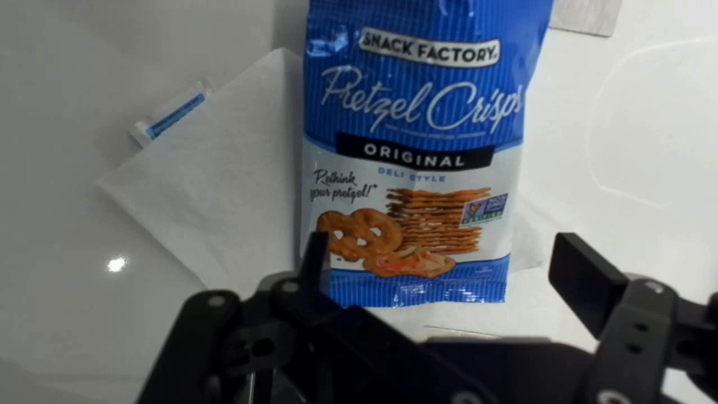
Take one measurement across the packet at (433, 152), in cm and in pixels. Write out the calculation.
Physical size: about 9.2 cm
Opposite edges: (303, 150), (520, 154)
Size in the image = sqrt((520 - 303)^2 + (154 - 150)^2) = 217 px
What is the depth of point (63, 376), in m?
0.26
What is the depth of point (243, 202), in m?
0.23
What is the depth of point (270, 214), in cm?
23.0
